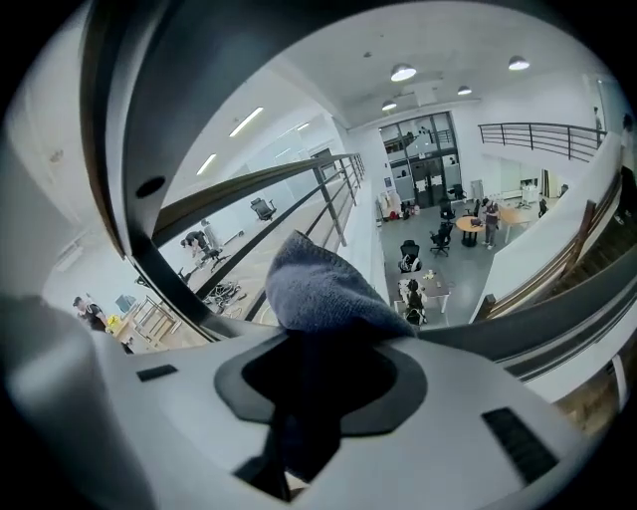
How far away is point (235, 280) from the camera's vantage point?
8.434 ft

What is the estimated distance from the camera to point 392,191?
7.70 m

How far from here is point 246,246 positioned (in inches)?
23.33

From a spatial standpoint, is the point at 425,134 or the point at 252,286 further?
the point at 425,134

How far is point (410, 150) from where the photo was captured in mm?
6516

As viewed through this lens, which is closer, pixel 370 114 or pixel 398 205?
pixel 370 114

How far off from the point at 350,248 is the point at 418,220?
7659mm

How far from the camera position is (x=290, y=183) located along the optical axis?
5.38 metres

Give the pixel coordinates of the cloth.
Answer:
[323,288]

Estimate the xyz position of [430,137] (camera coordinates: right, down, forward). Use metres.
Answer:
(5.937, -5.988, 5.769)

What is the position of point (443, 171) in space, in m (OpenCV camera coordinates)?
(6.972, -4.412, 6.419)

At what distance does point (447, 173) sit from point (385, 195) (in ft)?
12.88

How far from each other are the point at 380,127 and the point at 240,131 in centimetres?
664.3

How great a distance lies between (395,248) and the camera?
243.10 inches

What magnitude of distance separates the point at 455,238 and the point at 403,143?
5527mm

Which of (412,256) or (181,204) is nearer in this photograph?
(181,204)

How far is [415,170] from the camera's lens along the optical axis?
698.1 cm

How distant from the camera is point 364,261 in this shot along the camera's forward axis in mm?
1406
